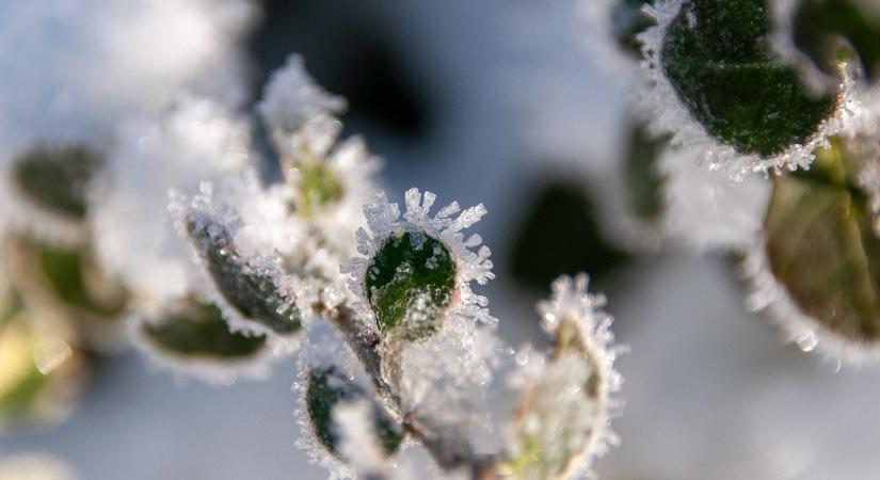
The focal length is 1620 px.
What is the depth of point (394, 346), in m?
0.162
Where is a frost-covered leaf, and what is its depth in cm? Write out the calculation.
Position in the image: (200, 334)
Endpoints: (141, 323), (265, 347)
Size in the image = √((265 - 141)² + (347 - 323)²) = 126 px
Actual size ≈ 1.6 cm
Distance from the camera = focal length × actual size / size in the image = 1620 × 1.6 / 126 = 20.6 cm
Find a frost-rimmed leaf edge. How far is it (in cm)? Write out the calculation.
Position in the image: (434, 229)
Endpoints: (358, 228), (494, 274)
Size in the image = √((494 - 358)² + (274 - 228)²) = 144 px
Actual size ≈ 1.4 cm
Distance from the camera = focal length × actual size / size in the image = 1620 × 1.4 / 144 = 15.8 cm
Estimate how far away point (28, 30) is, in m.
0.239
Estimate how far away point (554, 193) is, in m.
0.288
